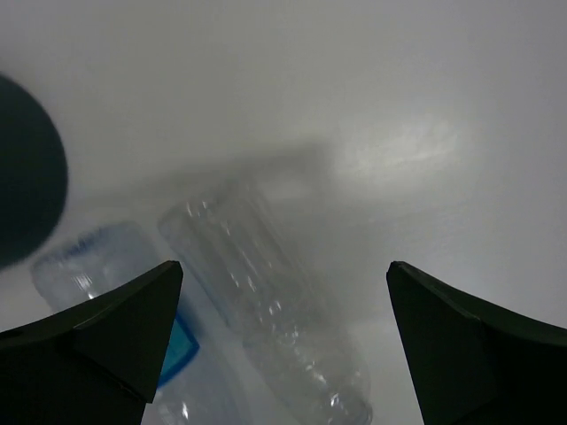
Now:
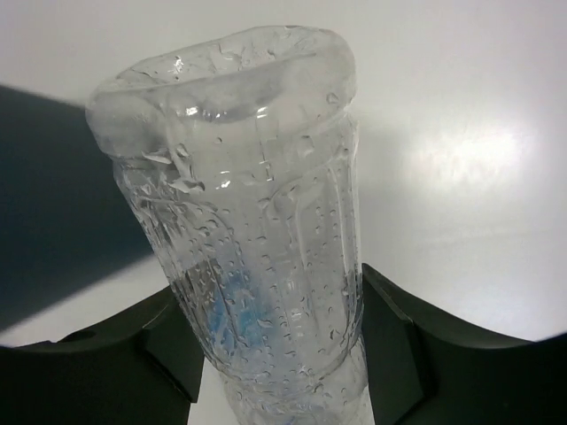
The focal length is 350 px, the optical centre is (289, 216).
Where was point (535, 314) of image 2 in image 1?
[514, 290]
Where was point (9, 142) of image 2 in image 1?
out of view
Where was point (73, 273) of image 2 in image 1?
out of view
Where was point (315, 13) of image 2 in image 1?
out of view
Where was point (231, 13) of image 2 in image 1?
out of view
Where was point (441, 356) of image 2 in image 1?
on the gripper
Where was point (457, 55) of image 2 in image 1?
out of view
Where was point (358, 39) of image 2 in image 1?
out of view
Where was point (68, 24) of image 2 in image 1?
out of view
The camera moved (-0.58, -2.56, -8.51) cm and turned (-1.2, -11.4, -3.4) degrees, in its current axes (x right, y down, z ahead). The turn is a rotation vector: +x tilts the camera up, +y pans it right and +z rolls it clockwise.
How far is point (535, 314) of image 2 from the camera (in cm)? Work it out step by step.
Match in image 1: (514, 290)
Lens distortion: small
Without the rotation = (514, 290) rotated by (1.2, 11.4, 3.4) degrees = (621, 312)
Disparity in x = 621 − 535 = 86 px
Pixels from centre = 621 − 289 = 332 px
Depth = (focal length × move right − pixels from centre × move ahead) ÷ disparity = (350 × (-0.58) − 332 × (-8.51)) ÷ 86 = (-203 − (-2825.32)) ÷ 86 = 2622.32 ÷ 86 = 30.5 cm
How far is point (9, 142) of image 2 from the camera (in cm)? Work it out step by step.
Match in image 1: out of view, so can't triangulate
Estimated depth ≈ 44.7 cm
